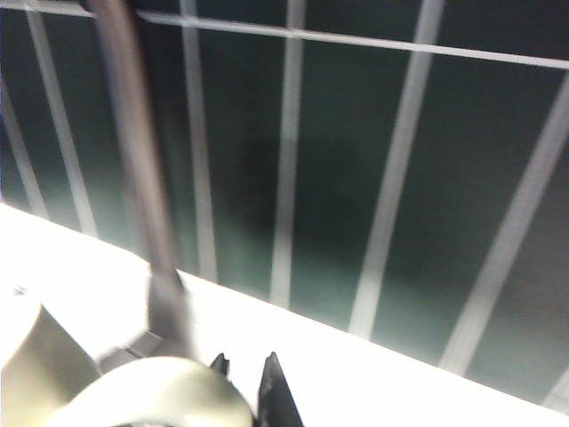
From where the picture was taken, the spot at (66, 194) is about 44 centimeters away.
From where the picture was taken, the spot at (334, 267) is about 33 centimeters away.
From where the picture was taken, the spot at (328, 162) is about 28 centimeters away.
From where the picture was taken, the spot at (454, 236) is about 27 centimeters away.
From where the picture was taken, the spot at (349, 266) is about 32 centimeters away.
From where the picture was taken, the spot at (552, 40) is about 20 centimeters away.
